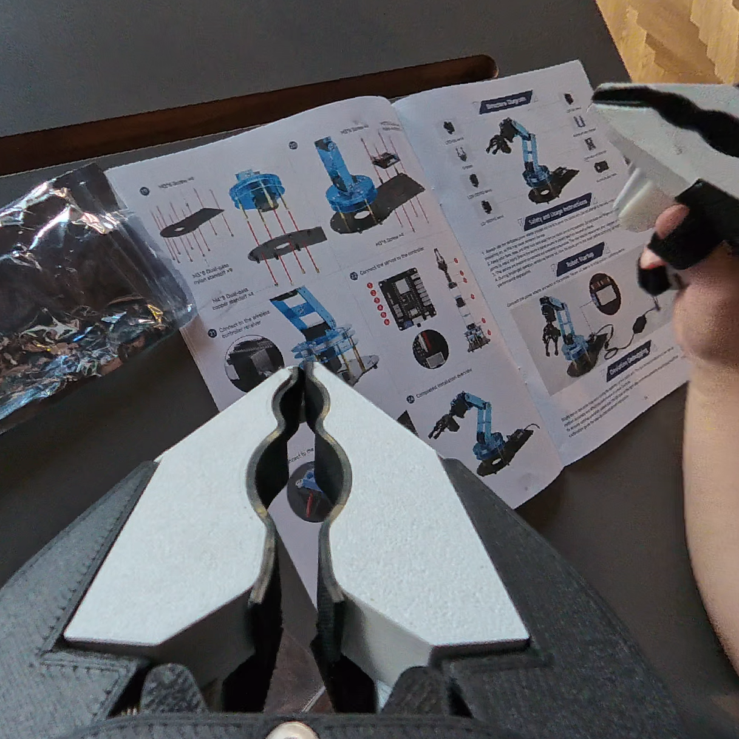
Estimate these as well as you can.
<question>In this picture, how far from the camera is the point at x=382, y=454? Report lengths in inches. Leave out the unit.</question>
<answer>3.8</answer>
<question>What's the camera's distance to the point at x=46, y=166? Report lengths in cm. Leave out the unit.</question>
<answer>26.5</answer>
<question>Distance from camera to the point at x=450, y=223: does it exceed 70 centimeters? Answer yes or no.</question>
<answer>no</answer>
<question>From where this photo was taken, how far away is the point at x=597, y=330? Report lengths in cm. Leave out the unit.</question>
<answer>41.2</answer>
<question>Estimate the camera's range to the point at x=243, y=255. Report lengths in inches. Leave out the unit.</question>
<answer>11.4</answer>
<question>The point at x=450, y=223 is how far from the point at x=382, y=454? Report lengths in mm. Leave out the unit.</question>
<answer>302</answer>
